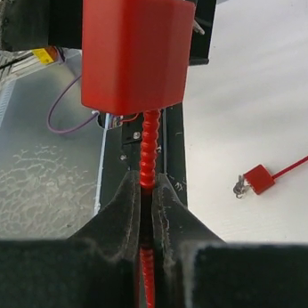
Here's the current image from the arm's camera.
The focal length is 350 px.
Which sits in front relative to the camera, the point at (113, 15) or the point at (187, 174)? Answer: the point at (113, 15)
The point at (153, 160) is how far from the camera? Answer: 0.120 m
Going by depth from the camera, is the point at (121, 57) the nearer one relative to the point at (92, 160)? Answer: yes
Which one is more distant from the lens: the point at (200, 210) or the point at (76, 77)? Answer: the point at (76, 77)
